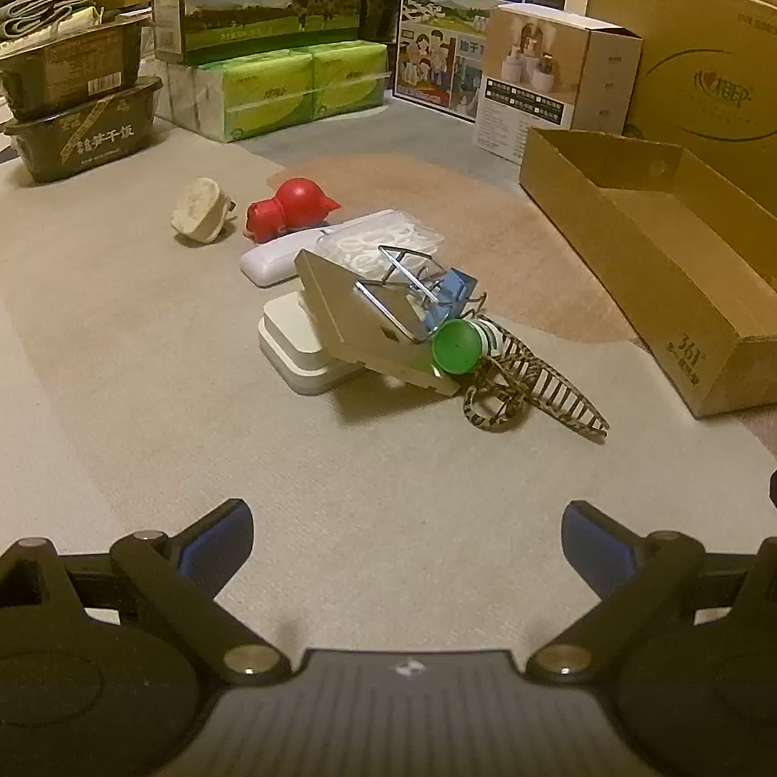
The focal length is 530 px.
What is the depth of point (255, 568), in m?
0.215
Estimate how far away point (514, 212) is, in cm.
47.3
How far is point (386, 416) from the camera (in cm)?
28.5
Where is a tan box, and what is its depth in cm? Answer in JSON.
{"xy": [694, 286], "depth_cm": 28.7}
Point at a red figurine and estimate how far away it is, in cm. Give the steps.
Position in the image: (298, 206)
Edges: (245, 221), (325, 195)
Apparent span = sqrt((325 - 245)^2 + (221 - 195)^2) = 84 px
Real span ≈ 6.5 cm
Depth = focal length * real span / apparent span = 530 * 6.5 / 84 = 41.0 cm
